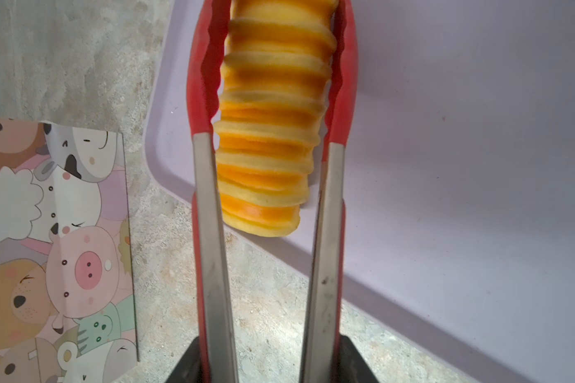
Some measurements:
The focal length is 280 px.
Determine whether the tray located at (514,158) lies to the right or left of the gripper in image coordinates.
Answer: right
In image coordinates, is the croissant-like fake bread located at (280,45) located right or left of the tray located at (514,158)?
Answer: left
Avoiding the tray located at (514,158): gripper up or down in frame?
Answer: down
If the croissant-like fake bread located at (280,45) is your reference, is the tray located at (514,158) up or down in this image?
Answer: down
